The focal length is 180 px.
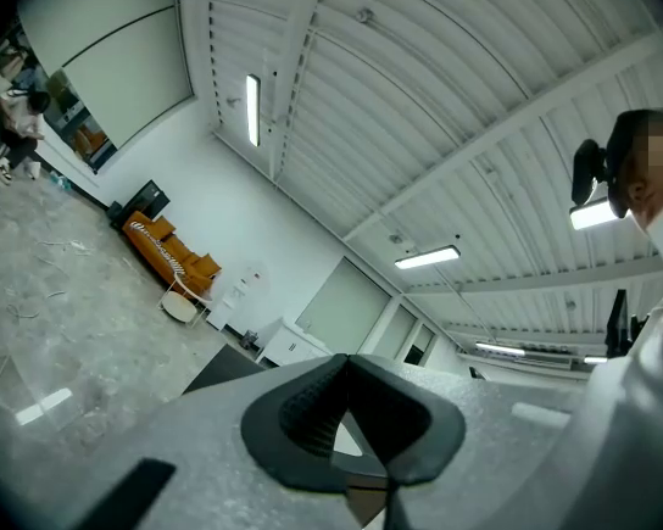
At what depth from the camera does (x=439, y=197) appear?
1871 mm

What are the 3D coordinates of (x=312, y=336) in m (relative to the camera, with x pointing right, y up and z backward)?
(-0.376, -1.389, -3.422)

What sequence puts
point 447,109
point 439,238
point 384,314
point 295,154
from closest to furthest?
point 447,109
point 439,238
point 295,154
point 384,314

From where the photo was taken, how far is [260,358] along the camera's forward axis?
2660mm

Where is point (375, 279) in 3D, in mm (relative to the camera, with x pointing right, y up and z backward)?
(1038, -344, -4209)

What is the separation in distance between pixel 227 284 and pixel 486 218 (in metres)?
4.044

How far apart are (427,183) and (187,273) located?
3505mm

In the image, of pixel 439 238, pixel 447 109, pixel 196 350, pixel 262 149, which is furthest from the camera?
pixel 262 149

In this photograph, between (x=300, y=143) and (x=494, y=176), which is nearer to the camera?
(x=494, y=176)

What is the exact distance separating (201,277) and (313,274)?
6.652ft

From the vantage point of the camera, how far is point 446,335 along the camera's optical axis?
15.267 ft

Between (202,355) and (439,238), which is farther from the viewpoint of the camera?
(439,238)

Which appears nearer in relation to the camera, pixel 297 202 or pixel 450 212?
pixel 450 212

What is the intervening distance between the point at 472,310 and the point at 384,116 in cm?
350.0

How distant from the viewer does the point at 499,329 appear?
9.785 ft

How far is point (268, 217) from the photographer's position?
3.586 metres

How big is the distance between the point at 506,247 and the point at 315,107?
290.7 centimetres

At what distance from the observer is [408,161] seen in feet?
5.758

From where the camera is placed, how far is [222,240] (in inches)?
127.74

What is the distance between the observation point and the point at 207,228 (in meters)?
3.181

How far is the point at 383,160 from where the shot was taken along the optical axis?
1953 mm

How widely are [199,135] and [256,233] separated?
2.657m

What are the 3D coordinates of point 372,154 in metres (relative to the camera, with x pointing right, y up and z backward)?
(0.471, 1.334, -1.977)
